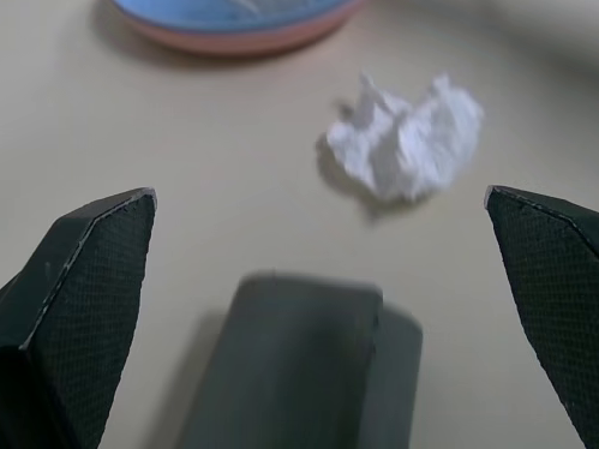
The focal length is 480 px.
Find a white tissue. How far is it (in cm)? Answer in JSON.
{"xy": [406, 151], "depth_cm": 20.0}
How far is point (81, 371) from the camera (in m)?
0.065
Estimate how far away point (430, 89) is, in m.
0.220
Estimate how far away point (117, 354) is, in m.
0.077
